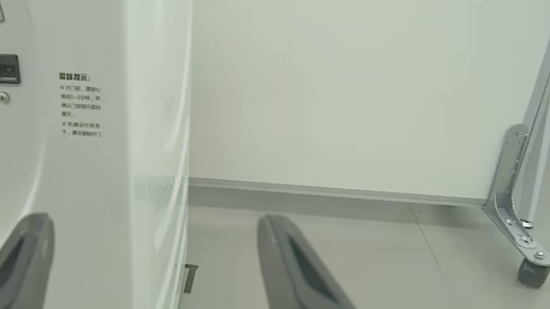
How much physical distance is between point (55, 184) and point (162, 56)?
5.21 inches

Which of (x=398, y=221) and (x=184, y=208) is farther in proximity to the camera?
(x=398, y=221)

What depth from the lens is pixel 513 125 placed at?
35.89 inches

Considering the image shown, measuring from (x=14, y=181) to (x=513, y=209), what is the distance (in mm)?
843

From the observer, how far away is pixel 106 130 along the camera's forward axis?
29.2 centimetres

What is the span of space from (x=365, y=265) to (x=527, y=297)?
0.697 ft

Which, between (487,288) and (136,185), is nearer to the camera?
(136,185)

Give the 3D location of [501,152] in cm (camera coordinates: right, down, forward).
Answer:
(33.6, 0.2, 92.7)

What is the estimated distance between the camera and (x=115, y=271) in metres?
0.33

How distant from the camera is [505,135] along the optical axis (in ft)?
3.01

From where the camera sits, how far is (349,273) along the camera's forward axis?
0.83 metres

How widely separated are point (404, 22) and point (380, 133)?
16.3 cm

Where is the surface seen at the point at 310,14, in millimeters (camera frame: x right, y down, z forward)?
(43, -199, 826)

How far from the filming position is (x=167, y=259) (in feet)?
1.72

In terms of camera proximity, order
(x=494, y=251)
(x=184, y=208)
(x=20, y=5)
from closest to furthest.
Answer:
(x=20, y=5)
(x=184, y=208)
(x=494, y=251)

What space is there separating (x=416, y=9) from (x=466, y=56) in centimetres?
10.3

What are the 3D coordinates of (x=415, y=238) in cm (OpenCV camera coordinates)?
(22.6, 14.3, 95.2)

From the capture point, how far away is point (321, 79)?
33.87 inches

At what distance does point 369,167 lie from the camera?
0.92 metres

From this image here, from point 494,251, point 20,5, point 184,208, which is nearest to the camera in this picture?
point 20,5

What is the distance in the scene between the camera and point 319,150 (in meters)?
0.90

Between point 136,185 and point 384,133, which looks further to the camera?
point 384,133

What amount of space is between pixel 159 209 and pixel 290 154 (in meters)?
0.48
